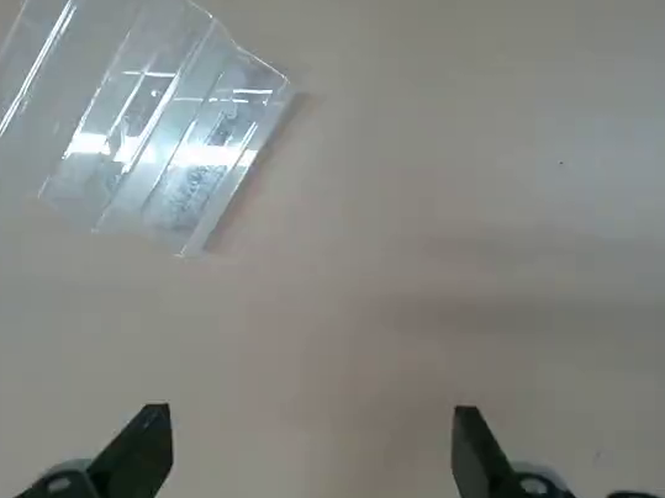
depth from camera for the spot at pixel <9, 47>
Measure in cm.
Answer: 56.6cm
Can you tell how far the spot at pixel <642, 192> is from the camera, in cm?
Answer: 58.6cm
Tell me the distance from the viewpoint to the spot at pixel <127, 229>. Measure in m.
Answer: 0.620m
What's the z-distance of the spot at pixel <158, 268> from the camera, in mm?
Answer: 625mm
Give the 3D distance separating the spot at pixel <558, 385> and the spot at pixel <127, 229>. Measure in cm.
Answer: 59.6cm
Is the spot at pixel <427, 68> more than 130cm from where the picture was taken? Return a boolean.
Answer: False
